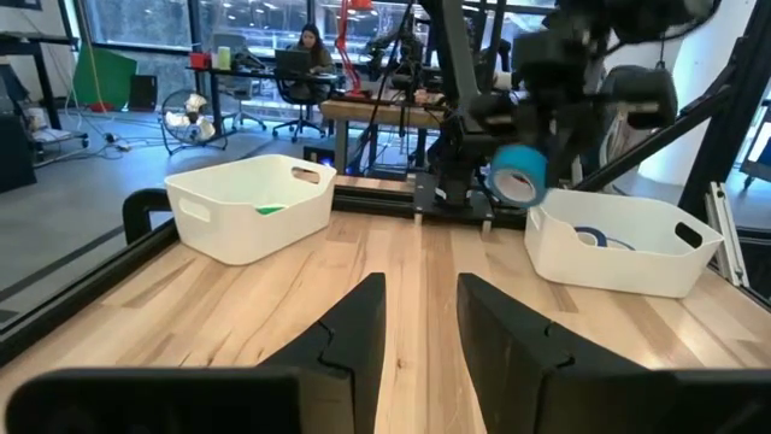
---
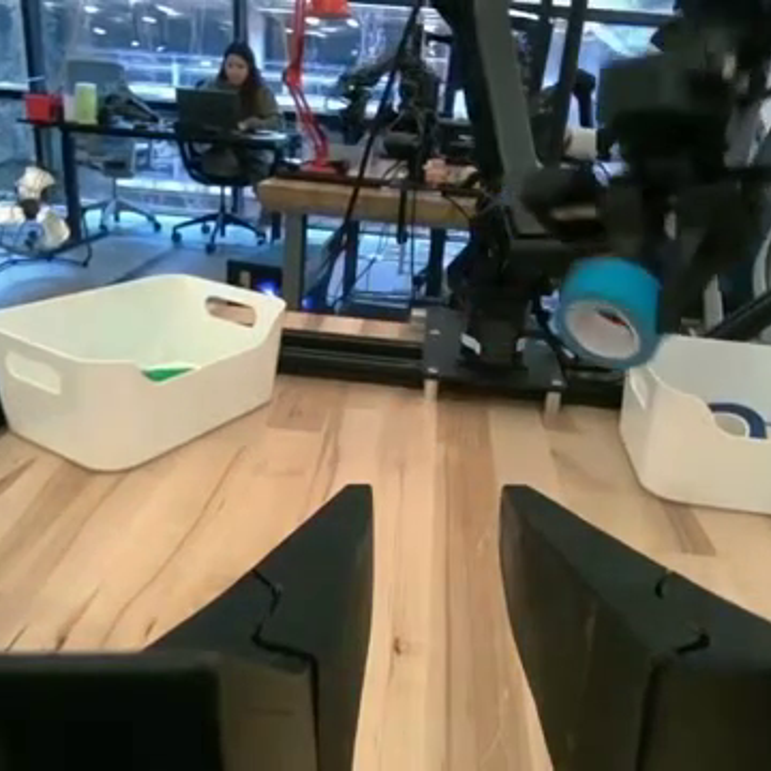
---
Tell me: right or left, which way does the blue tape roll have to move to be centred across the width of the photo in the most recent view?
left
